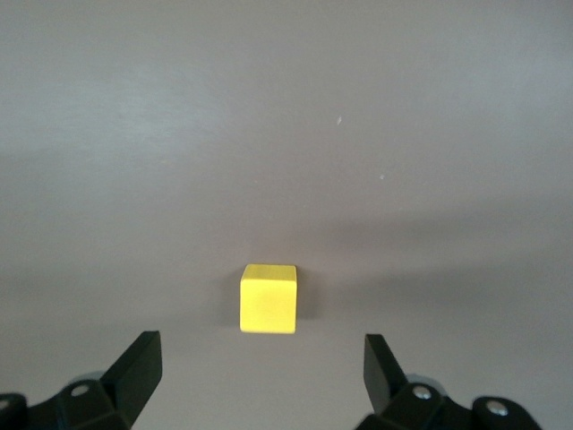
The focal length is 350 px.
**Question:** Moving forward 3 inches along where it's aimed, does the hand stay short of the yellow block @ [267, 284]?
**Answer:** Yes

